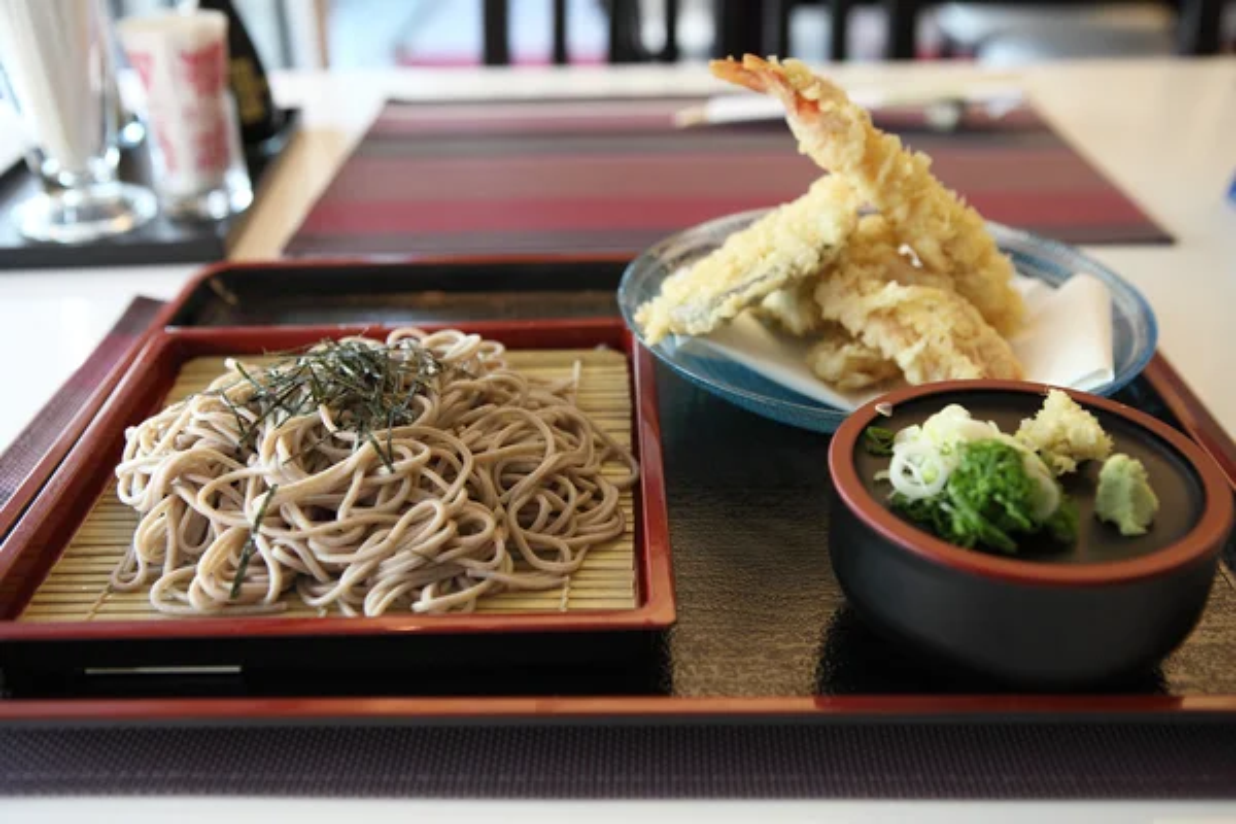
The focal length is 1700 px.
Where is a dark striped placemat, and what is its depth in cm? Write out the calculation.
Pixel: (658, 180)
Opposite edges: (330, 186), (1121, 192)
Size in pixels = sqrt((1121 - 330)^2 + (192 - 186)^2) = 791 px
Real size: about 38.6 cm
Distance from the camera = focal length * real size / size in pixels = 1700 * 38.6 / 791 = 83.0 cm
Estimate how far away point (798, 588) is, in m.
0.515
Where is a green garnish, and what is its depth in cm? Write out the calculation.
Pixel: (987, 501)
Opposite edges: (895, 493), (1076, 511)
Size in pixels = sqrt((1076 - 895)^2 + (511 - 493)^2) = 182 px
Real size: about 4.8 cm
Distance from the camera = focal length * real size / size in pixels = 1700 * 4.8 / 182 = 44.8 cm
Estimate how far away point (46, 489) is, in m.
0.534
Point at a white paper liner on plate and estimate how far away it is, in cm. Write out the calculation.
Pixel: (1041, 345)
Opposite edges: (666, 345), (1111, 332)
Size in pixels = sqrt((1111 - 666)^2 + (345 - 332)^2) = 445 px
Real size: about 15.5 cm
Distance from the camera = focal length * real size / size in pixels = 1700 * 15.5 / 445 = 59.2 cm
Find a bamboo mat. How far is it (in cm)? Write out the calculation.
Pixel: (577, 594)
Opposite edges: (38, 590), (619, 470)
Size in pixels = sqrt((619 - 38)^2 + (590 - 470)^2) = 593 px
Real size: about 18.2 cm
Distance from the camera = focal length * real size / size in pixels = 1700 * 18.2 / 593 = 52.2 cm
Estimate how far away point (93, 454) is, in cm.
55.6
